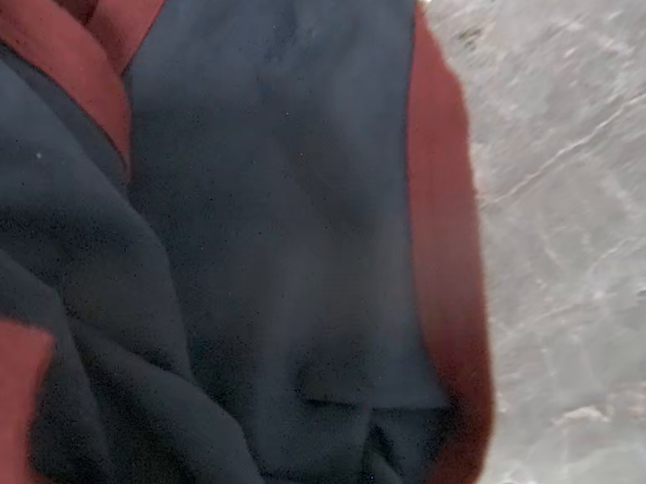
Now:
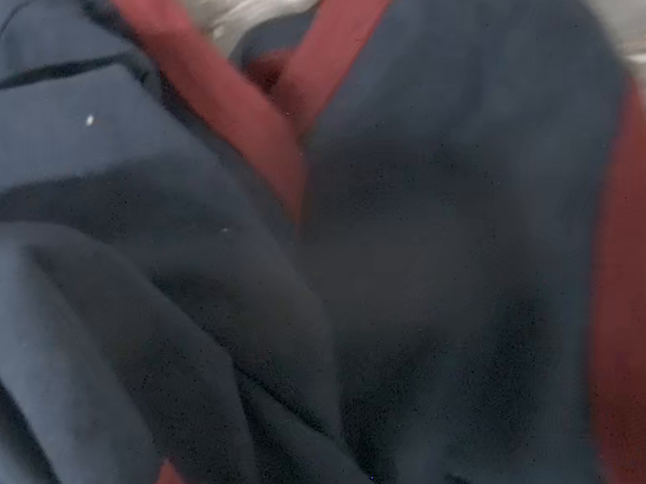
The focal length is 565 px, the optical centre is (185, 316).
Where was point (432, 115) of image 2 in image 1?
[252, 45]
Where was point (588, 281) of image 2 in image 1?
[404, 196]
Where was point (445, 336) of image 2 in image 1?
[287, 260]
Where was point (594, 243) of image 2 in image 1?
[405, 161]
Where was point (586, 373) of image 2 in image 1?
[412, 281]
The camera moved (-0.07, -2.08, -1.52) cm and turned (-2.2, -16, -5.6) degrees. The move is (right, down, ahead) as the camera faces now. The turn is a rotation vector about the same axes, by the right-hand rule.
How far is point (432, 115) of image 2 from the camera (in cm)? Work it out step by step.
Same point in image 1: (252, 45)
Lens distortion: small, but non-square pixels can throw off triangulation
Depth ≈ 16.5 cm
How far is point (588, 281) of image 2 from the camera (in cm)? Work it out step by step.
Same point in image 1: (404, 196)
Lens distortion: small, but non-square pixels can throw off triangulation
Depth ≈ 15.2 cm
